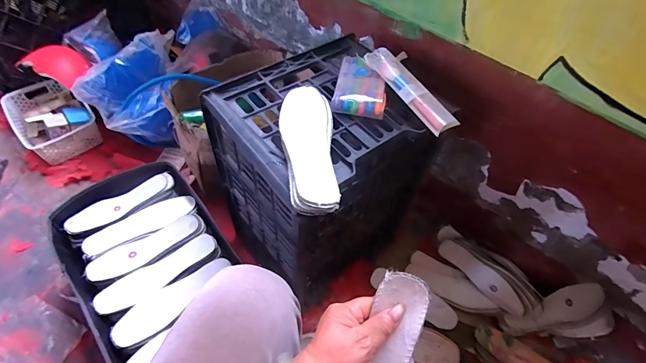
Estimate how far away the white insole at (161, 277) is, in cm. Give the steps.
Edges: (95, 310), (215, 239)
Actual size ≈ 27.7 cm
Apparent size = √((215 − 95)² + (310 − 239)²) = 139 px
Focal length ≈ 350 px
Distance = focal length × actual size / apparent size = 350 × 27.7 / 139 = 69.7 cm
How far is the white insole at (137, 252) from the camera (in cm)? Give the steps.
Edges: (85, 278), (204, 223)
Actual size ≈ 27.3 cm
Apparent size = √((204 − 85)² + (278 − 223)²) = 131 px
Distance = focal length × actual size / apparent size = 350 × 27.3 / 131 = 72.9 cm
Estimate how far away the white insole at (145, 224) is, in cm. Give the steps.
Edges: (82, 251), (194, 198)
Actual size ≈ 27.1 cm
Apparent size = √((194 − 82)² + (251 − 198)²) = 124 px
Distance = focal length × actual size / apparent size = 350 × 27.1 / 124 = 76.5 cm
